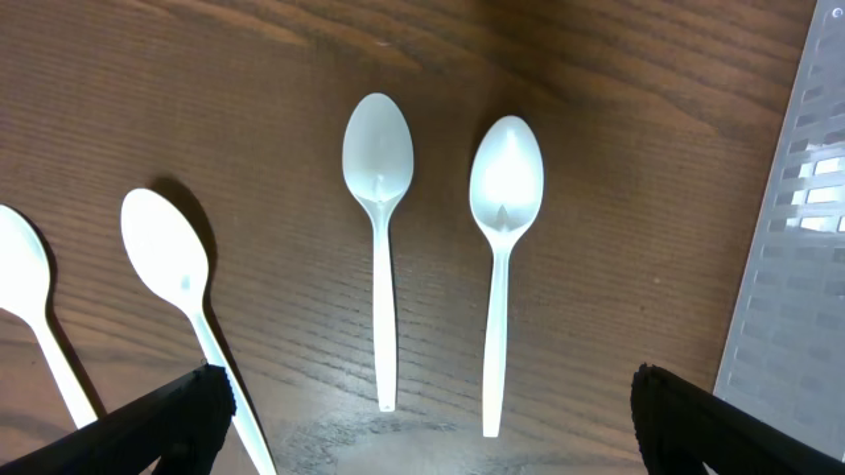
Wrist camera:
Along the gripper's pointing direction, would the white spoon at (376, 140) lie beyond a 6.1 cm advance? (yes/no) Yes
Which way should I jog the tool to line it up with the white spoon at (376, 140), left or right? left
